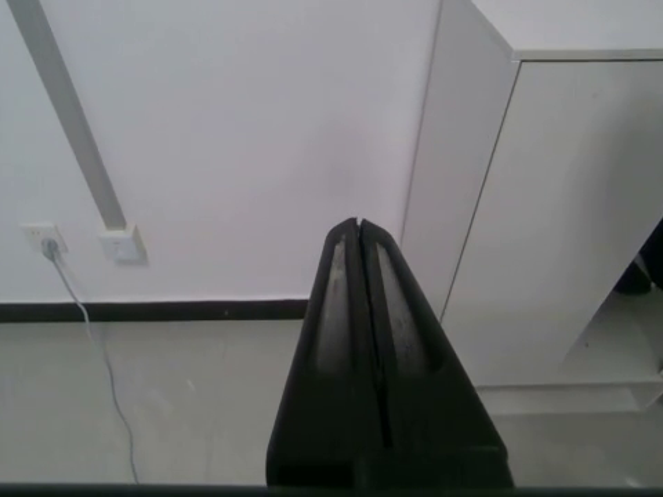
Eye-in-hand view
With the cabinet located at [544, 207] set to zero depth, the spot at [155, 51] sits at 13.4 cm.
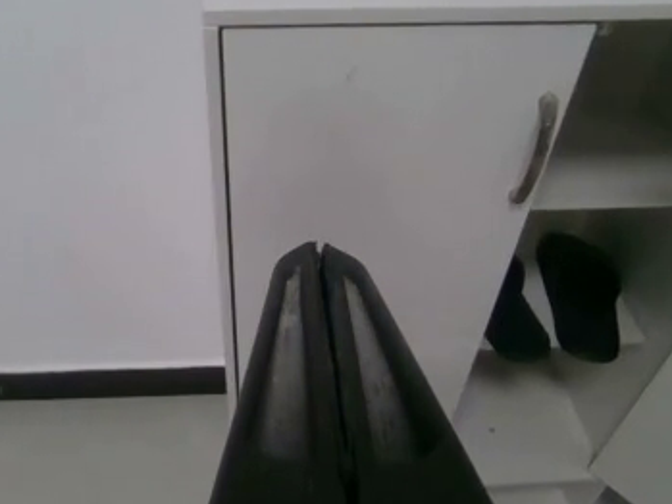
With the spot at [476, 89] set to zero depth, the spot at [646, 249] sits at 36.7 cm.
